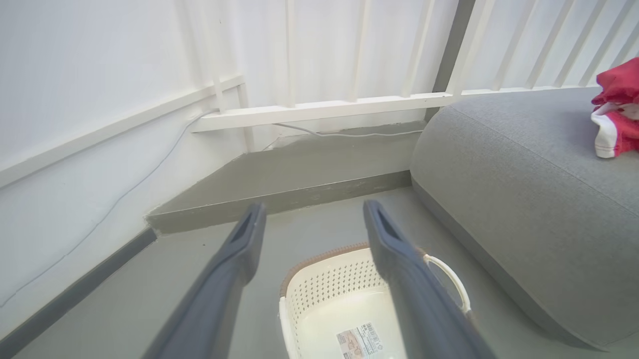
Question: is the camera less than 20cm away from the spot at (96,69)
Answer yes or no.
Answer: No

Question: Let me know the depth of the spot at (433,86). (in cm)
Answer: Roughly 118.9cm from the viewpoint.

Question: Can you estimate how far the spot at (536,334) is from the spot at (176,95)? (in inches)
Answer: About 40.2in apart.

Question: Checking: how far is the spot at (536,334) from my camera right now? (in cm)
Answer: Estimated at 50.4cm.

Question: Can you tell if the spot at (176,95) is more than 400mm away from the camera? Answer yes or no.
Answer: Yes

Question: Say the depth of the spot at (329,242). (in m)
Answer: That's 0.704m.

